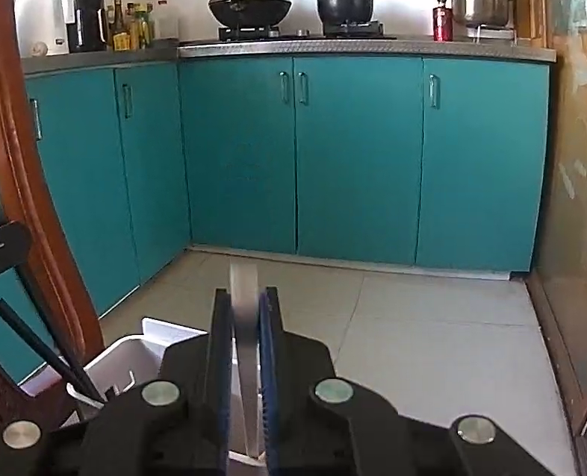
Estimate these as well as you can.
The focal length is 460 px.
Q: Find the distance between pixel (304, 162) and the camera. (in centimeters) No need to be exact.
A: I'd estimate 158 centimeters.
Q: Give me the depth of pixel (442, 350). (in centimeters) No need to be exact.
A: Maybe 125 centimeters.
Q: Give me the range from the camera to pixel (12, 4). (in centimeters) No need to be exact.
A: Roughly 29 centimeters from the viewpoint.
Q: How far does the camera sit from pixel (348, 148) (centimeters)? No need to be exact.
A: Depth: 152 centimeters.
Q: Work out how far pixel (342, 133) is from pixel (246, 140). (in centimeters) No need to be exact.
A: It's about 34 centimeters.
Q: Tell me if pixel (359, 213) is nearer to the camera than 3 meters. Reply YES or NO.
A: YES
